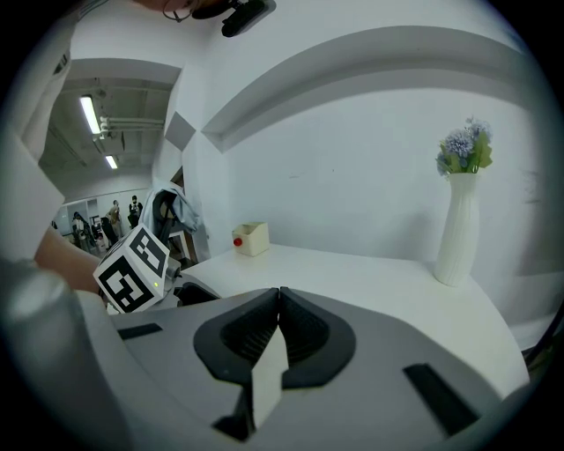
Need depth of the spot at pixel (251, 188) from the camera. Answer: Measured from the camera, the spot at pixel (251, 188) is 736 millimeters away.
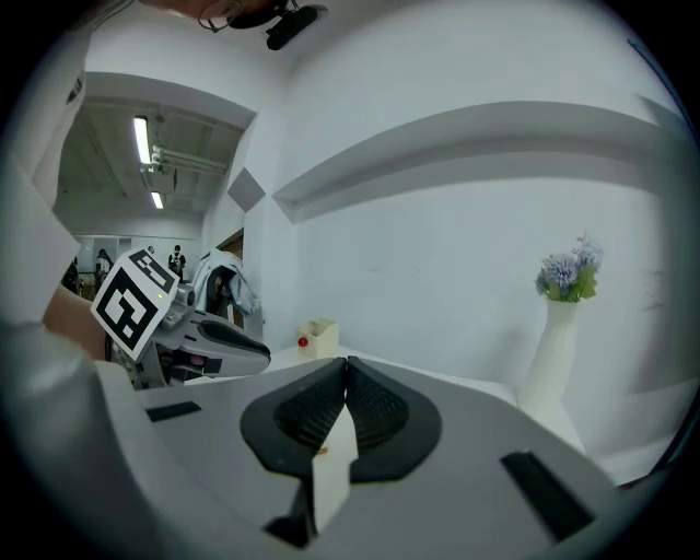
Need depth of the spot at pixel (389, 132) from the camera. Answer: Measured from the camera, the spot at pixel (389, 132) is 414 millimeters away.
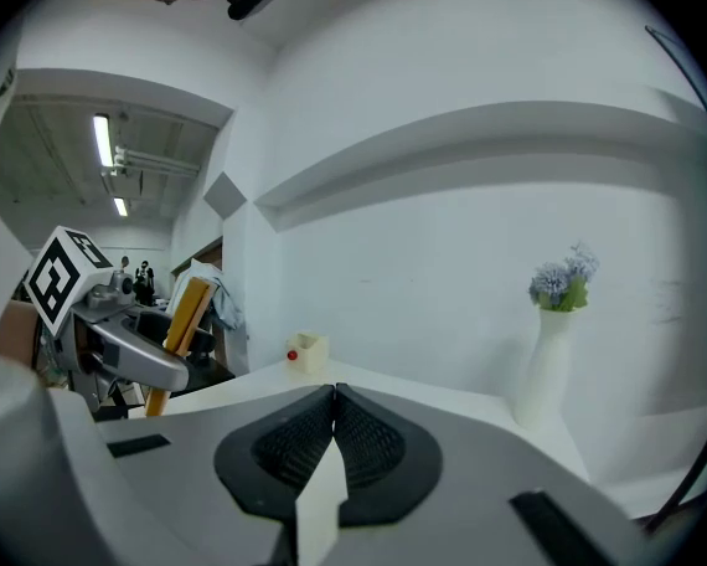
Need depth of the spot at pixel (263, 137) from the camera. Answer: Measured from the camera, the spot at pixel (263, 137) is 844 millimeters away.
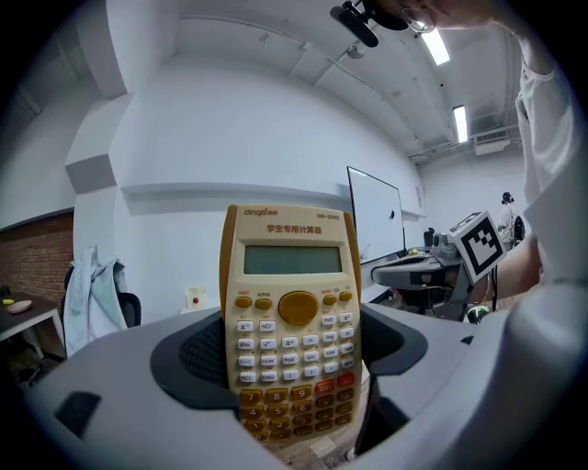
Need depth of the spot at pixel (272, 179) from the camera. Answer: Measured from the camera, the spot at pixel (272, 179) is 937 millimeters away.
